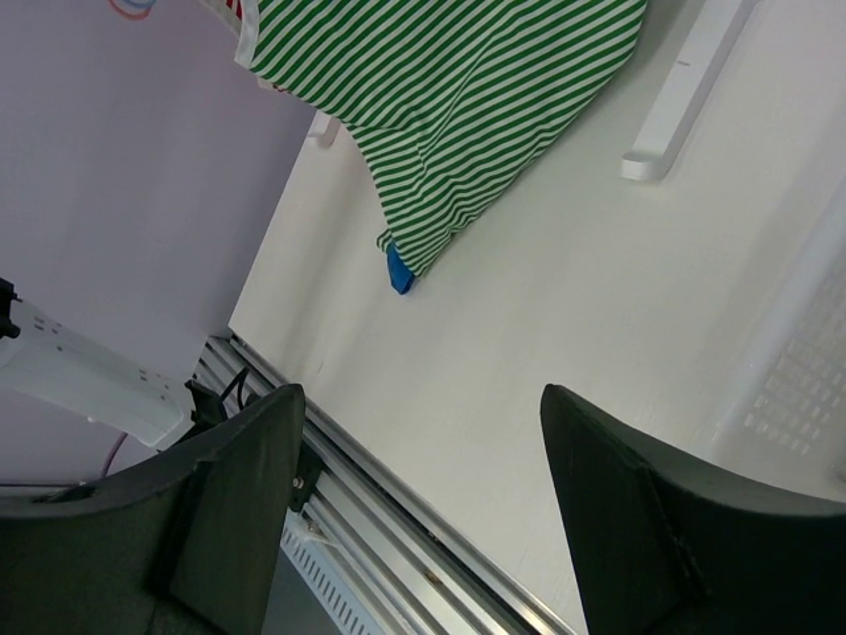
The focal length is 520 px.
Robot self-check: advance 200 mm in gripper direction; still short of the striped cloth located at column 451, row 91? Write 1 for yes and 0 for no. 1
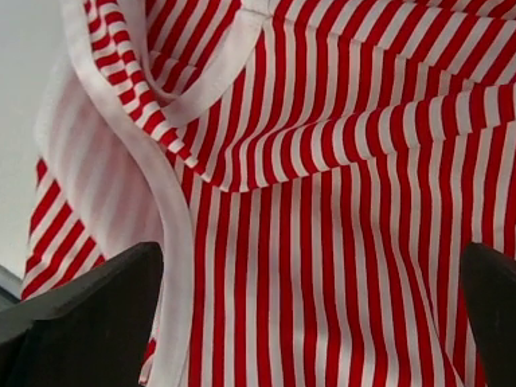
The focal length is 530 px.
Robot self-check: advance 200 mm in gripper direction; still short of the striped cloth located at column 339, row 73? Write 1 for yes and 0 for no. 0
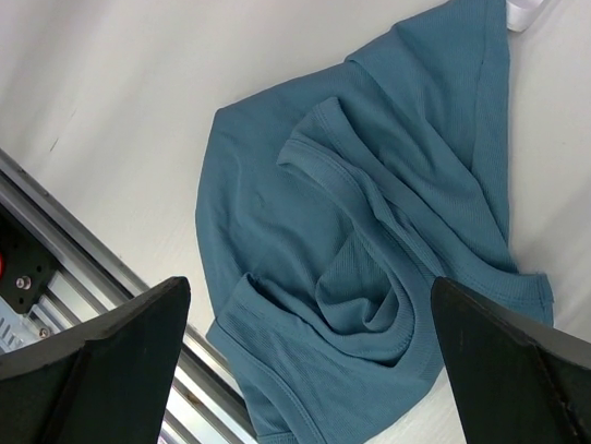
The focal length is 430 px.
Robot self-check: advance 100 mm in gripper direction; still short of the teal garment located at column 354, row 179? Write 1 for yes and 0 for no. 1
